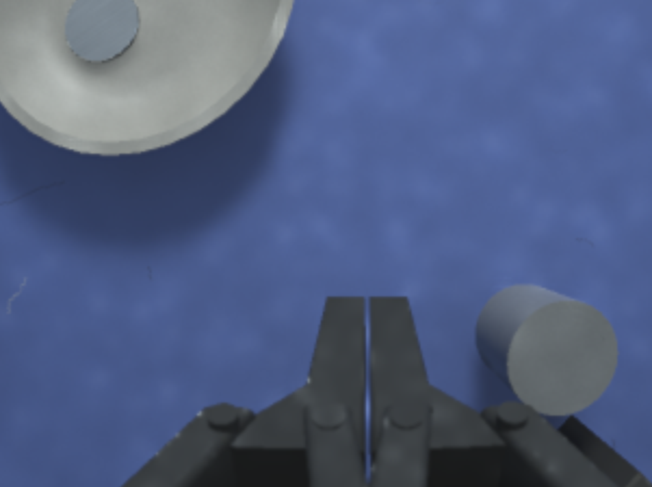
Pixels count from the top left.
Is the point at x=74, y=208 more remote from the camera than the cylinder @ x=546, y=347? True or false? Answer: True.
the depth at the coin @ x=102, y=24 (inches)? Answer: 6.0 inches.
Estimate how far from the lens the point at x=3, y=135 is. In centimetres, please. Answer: 16.0 centimetres.
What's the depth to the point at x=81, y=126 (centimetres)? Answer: 14.7 centimetres.
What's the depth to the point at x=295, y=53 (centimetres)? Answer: 15.8 centimetres.
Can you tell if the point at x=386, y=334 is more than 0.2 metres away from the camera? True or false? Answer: False.
